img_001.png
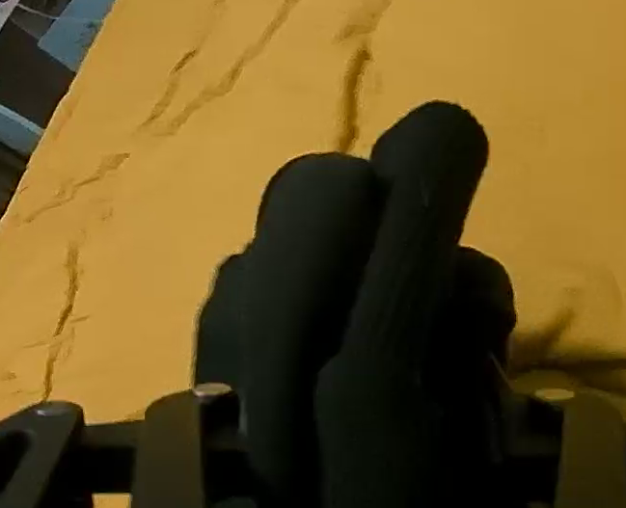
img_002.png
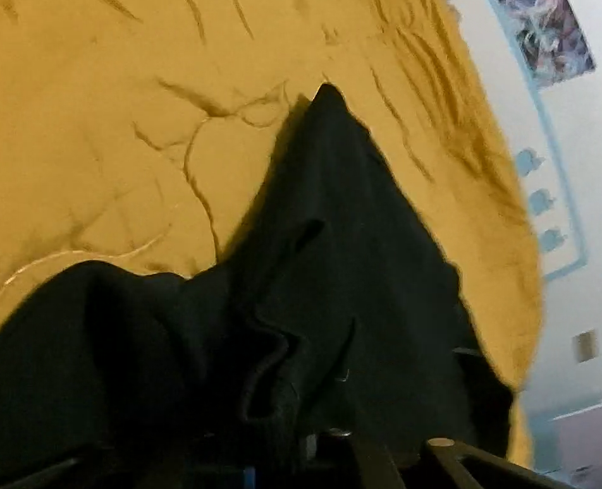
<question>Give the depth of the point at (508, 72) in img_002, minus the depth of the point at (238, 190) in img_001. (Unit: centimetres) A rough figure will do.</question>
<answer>112</answer>
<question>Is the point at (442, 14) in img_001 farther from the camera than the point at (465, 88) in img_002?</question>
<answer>no</answer>
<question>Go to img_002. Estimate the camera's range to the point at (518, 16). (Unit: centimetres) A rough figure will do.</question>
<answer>153</answer>
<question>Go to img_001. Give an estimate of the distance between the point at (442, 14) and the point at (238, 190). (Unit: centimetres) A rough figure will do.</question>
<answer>18</answer>
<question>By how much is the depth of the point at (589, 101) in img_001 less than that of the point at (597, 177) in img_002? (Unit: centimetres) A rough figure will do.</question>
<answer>140</answer>
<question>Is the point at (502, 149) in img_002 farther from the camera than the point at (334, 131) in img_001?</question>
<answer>yes</answer>
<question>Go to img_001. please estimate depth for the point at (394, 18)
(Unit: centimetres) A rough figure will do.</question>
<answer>45</answer>
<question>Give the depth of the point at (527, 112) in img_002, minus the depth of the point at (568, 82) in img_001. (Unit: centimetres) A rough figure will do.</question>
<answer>135</answer>
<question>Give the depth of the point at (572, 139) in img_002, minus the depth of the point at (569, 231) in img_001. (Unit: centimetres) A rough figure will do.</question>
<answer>140</answer>
